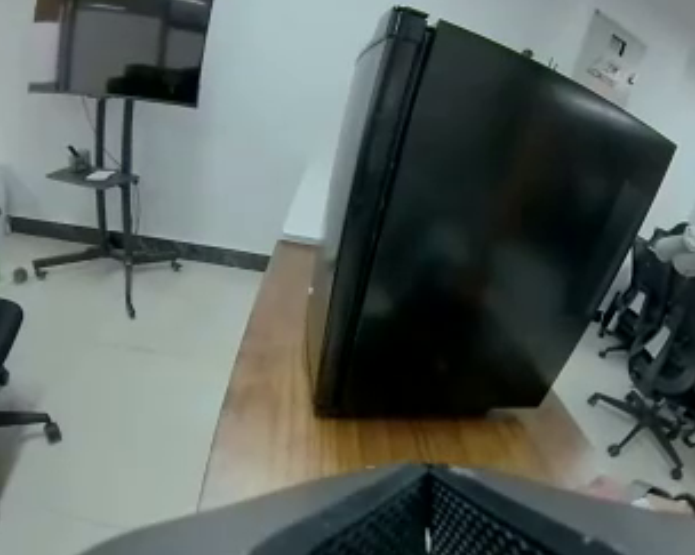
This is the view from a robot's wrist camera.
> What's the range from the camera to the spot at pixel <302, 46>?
171.2 centimetres
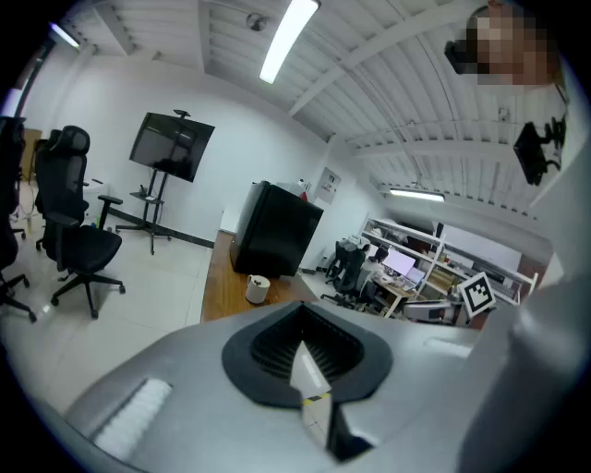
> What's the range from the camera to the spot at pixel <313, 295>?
79.9 centimetres
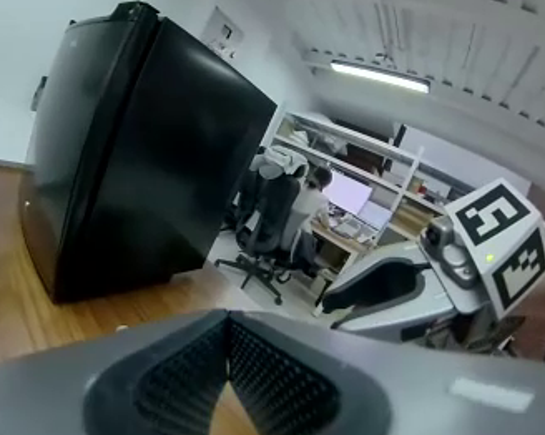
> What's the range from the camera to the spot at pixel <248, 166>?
57.6 centimetres
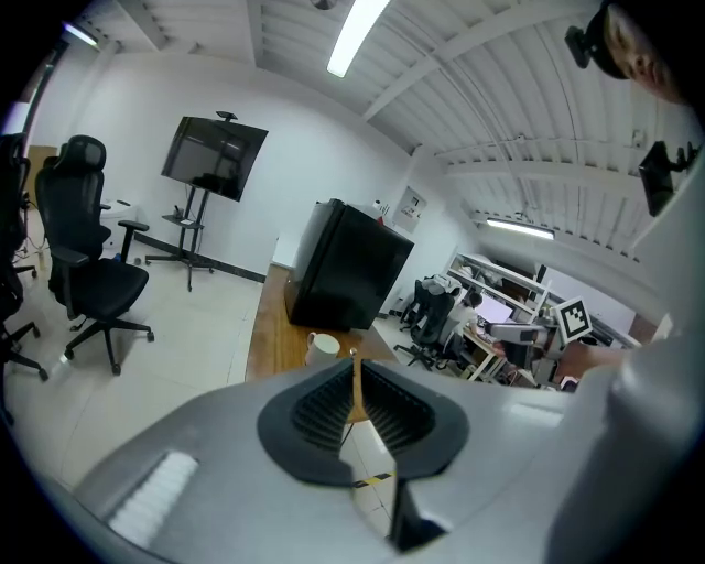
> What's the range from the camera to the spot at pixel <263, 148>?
155.3 centimetres
